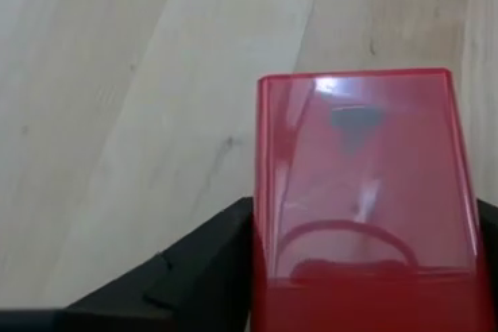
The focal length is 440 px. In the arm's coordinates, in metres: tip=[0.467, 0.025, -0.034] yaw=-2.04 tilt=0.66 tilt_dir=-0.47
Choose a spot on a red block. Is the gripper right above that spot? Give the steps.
Red block: at (366, 199)
Where the gripper would land: (354, 212)
Gap right in the image ≈ 0.000 m
Gap up in the image ≈ -0.001 m
Image right, in the arm's axes = (cos(yaw), sin(yaw)) = (cos(-2.04), sin(-2.04)) = (-0.452, -0.892)
Image up, in the arm's axes = (-sin(yaw), cos(yaw)) = (0.892, -0.452)
Move = gap right × image right + gap up × image up = 0.000 × (-0.452, -0.892) + (-0.001) × (0.892, -0.452) = (-0.001, 0.000) m
Target = tip + move = (0.467, 0.025) + (-0.001, 0.000) = (0.466, 0.025) m
Distance to move = √((-0.001)² + 0.000²) = 0.001 m
Lined up (within 0.02 m)? 0.001 < 0.02, so yes
